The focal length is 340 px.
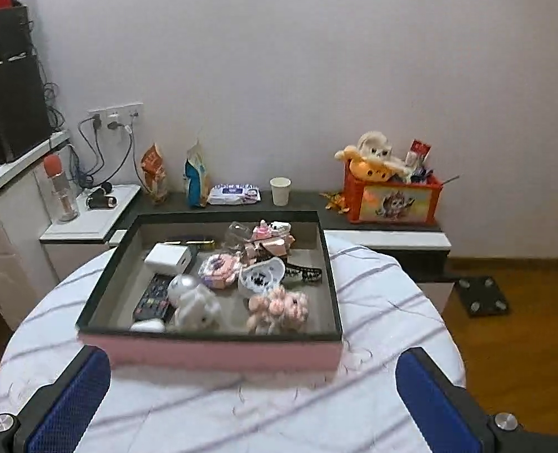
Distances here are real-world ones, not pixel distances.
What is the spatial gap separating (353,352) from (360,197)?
0.830 metres

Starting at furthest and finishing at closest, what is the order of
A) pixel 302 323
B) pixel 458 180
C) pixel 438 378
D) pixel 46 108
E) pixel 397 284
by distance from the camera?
pixel 458 180
pixel 46 108
pixel 397 284
pixel 302 323
pixel 438 378

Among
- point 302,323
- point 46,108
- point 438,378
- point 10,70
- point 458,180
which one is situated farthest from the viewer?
point 458,180

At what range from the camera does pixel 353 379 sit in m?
0.325

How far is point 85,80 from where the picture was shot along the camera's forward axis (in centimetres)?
111.8

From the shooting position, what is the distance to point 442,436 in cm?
7.2

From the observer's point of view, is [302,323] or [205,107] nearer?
[302,323]

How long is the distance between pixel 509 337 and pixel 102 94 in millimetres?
1977

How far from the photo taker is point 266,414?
0.957 feet

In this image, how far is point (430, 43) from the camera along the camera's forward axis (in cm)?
104.9

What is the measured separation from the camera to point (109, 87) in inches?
44.89

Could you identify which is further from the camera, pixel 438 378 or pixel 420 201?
pixel 420 201

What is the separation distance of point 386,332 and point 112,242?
3.246 ft

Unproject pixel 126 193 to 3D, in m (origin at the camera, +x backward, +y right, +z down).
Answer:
(-1.287, -0.614, -0.142)

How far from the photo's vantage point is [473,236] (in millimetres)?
1481

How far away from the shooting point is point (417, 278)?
1.108 metres

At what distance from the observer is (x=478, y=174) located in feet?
4.306

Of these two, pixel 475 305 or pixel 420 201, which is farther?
pixel 475 305

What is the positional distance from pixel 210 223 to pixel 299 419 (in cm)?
31.5

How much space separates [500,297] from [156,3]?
1.918 metres

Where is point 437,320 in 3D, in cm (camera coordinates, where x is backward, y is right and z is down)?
(-38.9, 20.3, 11.4)

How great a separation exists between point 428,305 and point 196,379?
30.2cm

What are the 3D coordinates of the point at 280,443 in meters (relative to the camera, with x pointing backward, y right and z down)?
(-0.264, 0.005, 0.194)
